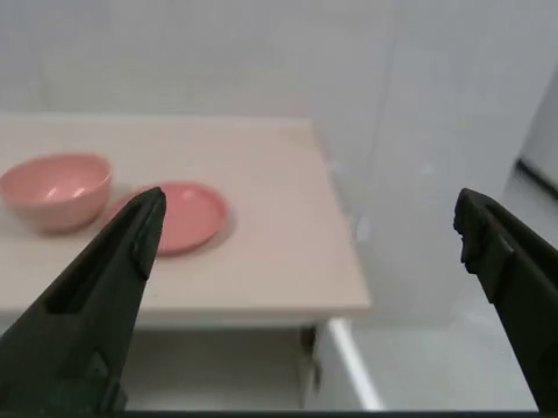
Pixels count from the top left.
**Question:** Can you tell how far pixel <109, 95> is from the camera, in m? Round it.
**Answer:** Around 0.88 meters.

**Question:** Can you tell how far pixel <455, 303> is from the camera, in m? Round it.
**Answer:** Around 1.41 meters.

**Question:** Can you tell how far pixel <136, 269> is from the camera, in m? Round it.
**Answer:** Around 0.10 meters.

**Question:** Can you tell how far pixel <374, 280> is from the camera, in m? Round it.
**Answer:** Around 1.25 meters.

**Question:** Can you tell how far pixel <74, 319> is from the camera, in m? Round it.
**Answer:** Around 0.08 meters.

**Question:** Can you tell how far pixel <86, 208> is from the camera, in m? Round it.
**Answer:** Around 0.51 meters.

